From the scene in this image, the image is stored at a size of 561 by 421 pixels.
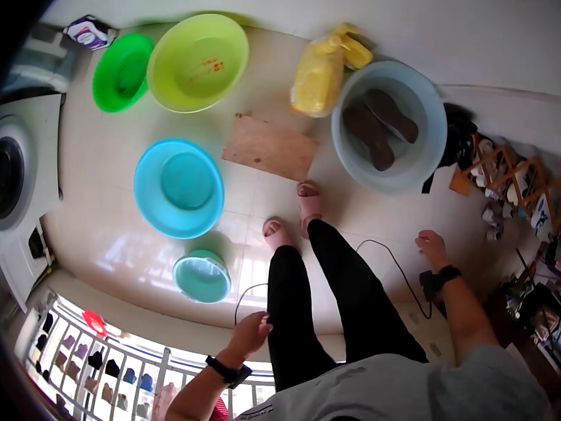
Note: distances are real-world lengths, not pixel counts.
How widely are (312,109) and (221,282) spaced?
758 mm

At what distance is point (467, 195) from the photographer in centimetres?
89.7

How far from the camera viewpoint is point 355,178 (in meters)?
0.709

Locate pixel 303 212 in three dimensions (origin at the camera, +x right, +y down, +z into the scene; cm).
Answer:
(8.9, 0.6, 85.0)

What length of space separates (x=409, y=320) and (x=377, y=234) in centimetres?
72.4

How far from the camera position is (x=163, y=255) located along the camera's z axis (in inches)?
62.57

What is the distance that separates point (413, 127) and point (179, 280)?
1.164m

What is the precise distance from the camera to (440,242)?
434 mm

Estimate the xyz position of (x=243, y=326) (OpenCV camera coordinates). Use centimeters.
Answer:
(-8.5, 24.7, 41.3)

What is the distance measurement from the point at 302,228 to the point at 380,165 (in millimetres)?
391

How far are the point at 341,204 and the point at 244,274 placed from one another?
125.4 cm

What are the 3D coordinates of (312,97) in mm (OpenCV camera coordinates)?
(72, -280, 479)

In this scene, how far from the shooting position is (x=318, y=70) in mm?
450

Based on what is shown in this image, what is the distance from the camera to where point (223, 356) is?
35.2 centimetres

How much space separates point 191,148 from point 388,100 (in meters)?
0.711

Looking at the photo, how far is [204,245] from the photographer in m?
0.983

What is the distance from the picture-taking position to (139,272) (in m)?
1.371

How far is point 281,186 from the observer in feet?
2.749
